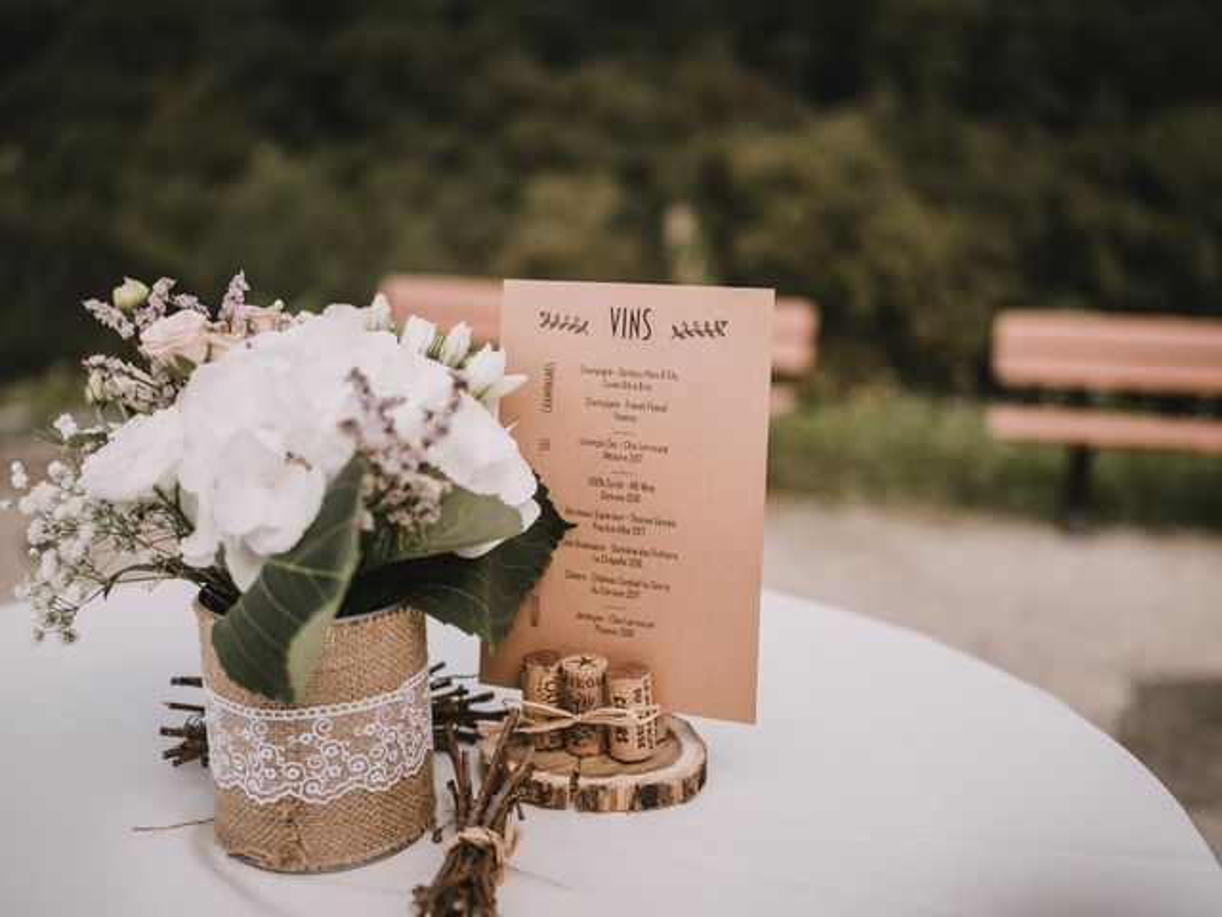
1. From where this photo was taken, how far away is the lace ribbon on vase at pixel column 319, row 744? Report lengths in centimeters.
~72.8 cm
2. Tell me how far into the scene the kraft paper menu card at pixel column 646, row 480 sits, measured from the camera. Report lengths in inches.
~32.1 in
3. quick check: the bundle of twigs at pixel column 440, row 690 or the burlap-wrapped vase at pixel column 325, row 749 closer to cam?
the burlap-wrapped vase
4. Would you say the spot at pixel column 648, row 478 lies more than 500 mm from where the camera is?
yep
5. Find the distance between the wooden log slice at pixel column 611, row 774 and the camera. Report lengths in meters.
~0.807 m
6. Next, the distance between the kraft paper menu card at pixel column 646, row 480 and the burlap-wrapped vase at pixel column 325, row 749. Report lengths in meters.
~0.200 m
